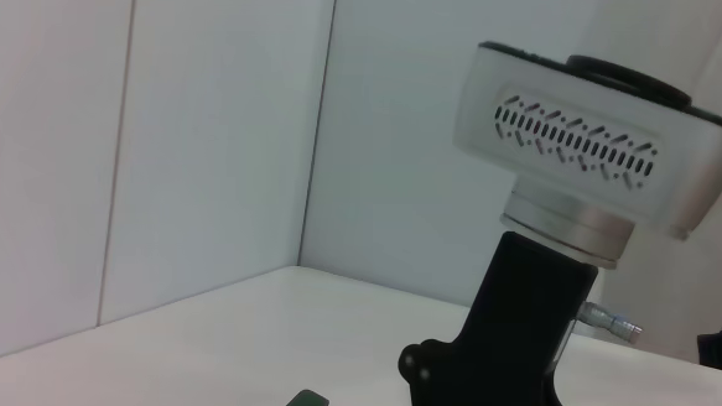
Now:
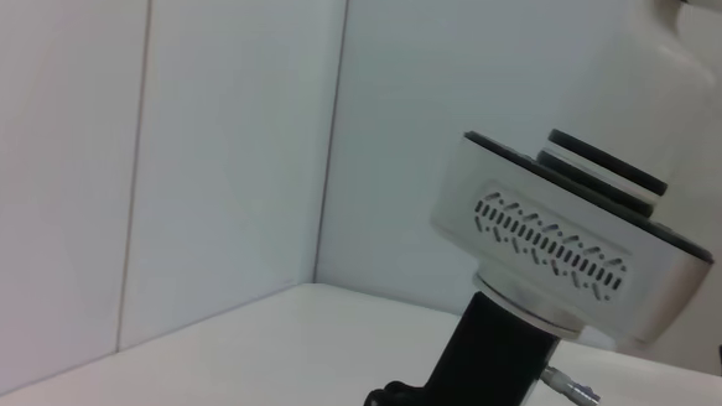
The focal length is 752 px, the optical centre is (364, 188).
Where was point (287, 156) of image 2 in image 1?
[274, 139]
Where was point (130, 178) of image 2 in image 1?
[113, 154]
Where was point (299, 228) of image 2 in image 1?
[284, 211]
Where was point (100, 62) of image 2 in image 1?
[84, 37]
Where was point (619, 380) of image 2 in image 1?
[596, 364]
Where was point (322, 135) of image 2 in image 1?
[310, 119]
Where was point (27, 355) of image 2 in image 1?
[7, 326]
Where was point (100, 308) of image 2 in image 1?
[81, 282]
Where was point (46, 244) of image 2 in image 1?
[26, 216]
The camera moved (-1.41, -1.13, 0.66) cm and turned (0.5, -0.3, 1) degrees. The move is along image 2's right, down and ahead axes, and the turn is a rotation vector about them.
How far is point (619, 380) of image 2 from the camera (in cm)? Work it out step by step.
Match in image 1: (596, 364)
Lens distortion: small
Corrected for the turn = (596, 364) rotated by (-0.5, 0.3, -1) degrees = (604, 367)
Disparity in x = 604 - 619 = -15 px
Pixels from centre = 604 - 364 = 240 px
Depth = (focal length × move right - pixels from centre × move ahead) / disparity = (752 × (-1.41) - 240 × 0.66) / (-15) = (-1060.32 - 158.4) / (-15) = -1218.72 / (-15) = 81.2 cm
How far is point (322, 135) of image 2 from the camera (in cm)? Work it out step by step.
Match in image 1: (310, 119)
Lens distortion: small
Corrected for the turn = (310, 119) rotated by (-0.5, 0.3, -1) degrees = (313, 127)
Disparity in x = 313 - 322 = -9 px, too small to triangulate
Depth by eye ≈ 102.1 cm
